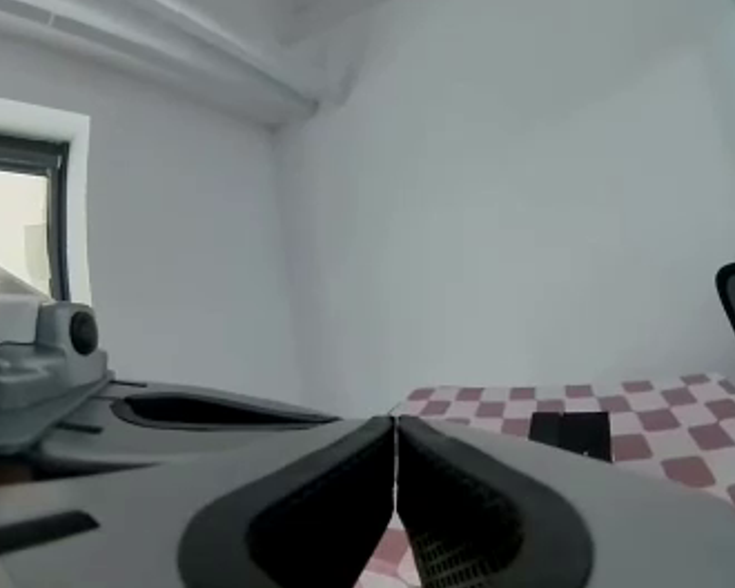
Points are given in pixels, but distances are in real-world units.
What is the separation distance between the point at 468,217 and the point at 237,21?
1.656m

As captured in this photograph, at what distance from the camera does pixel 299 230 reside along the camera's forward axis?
182.3cm

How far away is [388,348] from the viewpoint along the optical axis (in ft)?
5.414

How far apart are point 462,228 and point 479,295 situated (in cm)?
30.0

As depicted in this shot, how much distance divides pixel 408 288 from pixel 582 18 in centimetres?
145.5

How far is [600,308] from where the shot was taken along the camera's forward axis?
116.4 centimetres

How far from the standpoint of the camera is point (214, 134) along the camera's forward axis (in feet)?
4.884

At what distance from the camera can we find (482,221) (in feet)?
4.405

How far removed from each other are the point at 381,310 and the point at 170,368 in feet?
3.176

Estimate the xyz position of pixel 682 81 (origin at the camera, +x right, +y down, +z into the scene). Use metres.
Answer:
(1.248, -0.809, 0.833)

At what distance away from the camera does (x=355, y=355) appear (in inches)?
68.99

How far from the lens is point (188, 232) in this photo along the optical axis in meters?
1.383

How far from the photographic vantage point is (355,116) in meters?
1.558

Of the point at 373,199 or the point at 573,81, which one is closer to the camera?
the point at 573,81

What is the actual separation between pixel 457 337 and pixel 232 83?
1.521 metres

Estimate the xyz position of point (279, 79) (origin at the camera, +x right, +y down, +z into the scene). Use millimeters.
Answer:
(-432, -990, 1363)

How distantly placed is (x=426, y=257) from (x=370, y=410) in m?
0.864

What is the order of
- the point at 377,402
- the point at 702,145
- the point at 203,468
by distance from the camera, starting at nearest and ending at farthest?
the point at 203,468 < the point at 702,145 < the point at 377,402

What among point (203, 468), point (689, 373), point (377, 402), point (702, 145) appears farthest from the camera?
point (377, 402)

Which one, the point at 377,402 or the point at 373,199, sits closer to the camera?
the point at 373,199

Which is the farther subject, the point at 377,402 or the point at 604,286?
the point at 377,402

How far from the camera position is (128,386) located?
0.440 feet

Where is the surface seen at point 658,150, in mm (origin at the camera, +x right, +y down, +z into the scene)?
(1126, -529, 951)
